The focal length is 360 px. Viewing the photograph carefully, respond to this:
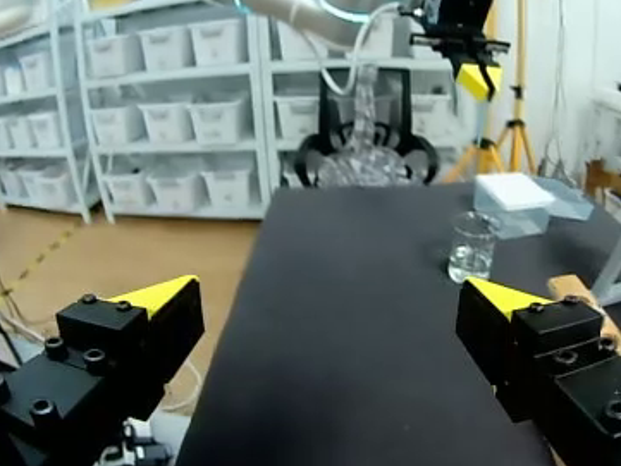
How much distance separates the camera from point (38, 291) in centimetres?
156.9

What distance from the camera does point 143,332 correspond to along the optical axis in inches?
3.51

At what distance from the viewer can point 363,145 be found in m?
1.60

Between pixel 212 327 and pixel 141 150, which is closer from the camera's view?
pixel 212 327

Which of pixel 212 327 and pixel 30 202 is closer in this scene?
pixel 212 327

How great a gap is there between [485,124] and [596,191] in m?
1.18

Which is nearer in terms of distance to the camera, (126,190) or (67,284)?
(67,284)

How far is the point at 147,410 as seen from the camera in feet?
0.29

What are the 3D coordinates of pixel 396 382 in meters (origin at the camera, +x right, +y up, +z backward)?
(0.083, -0.155, -0.340)

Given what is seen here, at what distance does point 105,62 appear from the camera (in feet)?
5.53

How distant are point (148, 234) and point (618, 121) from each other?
3427mm

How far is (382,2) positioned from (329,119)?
3.710ft

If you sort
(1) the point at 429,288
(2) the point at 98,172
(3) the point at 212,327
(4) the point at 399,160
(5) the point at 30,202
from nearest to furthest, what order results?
(1) the point at 429,288 < (3) the point at 212,327 < (4) the point at 399,160 < (2) the point at 98,172 < (5) the point at 30,202

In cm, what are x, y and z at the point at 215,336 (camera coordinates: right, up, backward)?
(-38.8, -43.9, -143.5)

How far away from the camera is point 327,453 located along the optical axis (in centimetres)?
27.6

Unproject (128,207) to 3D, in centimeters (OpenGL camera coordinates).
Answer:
(-119.6, 11.8, -217.8)

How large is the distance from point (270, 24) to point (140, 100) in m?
1.13

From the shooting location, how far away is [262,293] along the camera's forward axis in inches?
18.87

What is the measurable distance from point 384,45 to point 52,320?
2.15 metres

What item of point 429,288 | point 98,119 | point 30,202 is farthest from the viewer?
point 30,202

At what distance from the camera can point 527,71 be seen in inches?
78.36

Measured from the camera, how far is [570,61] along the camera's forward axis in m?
1.92

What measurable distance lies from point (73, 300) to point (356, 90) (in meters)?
1.75
